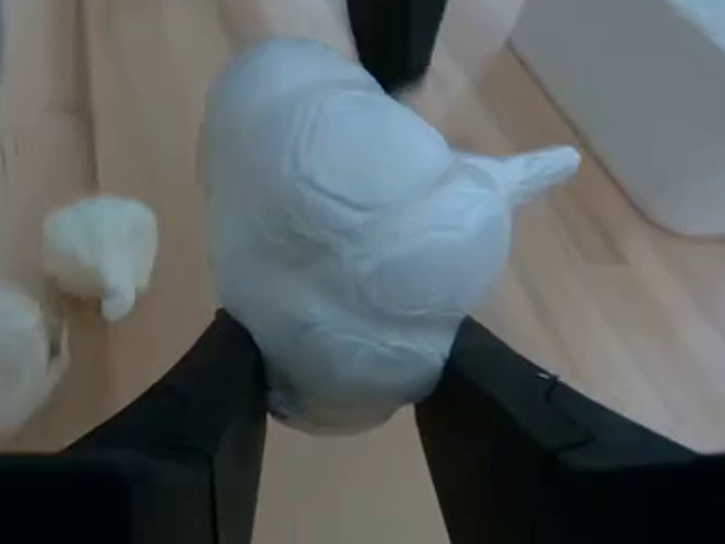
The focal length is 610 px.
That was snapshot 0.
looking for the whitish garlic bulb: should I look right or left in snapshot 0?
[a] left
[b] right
[a]

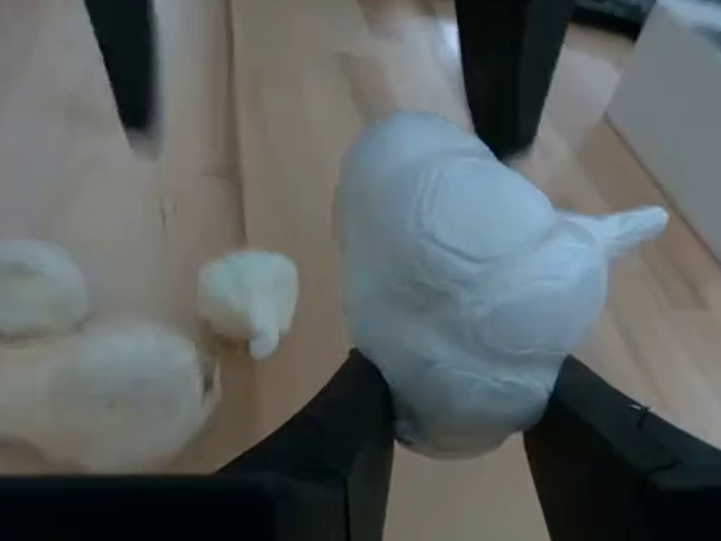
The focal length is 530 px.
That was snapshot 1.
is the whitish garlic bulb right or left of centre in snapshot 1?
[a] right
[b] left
[b]

